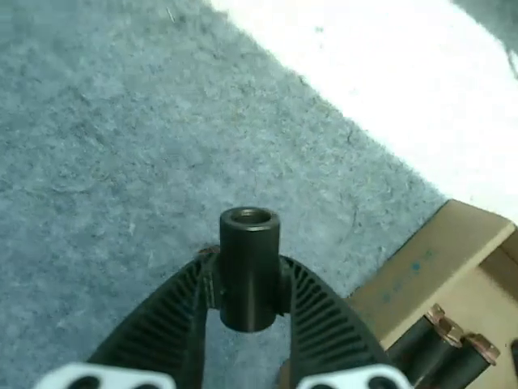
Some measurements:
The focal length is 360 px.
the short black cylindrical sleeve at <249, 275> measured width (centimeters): 1.8
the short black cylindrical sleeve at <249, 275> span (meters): 0.038
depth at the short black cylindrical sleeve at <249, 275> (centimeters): 10.5
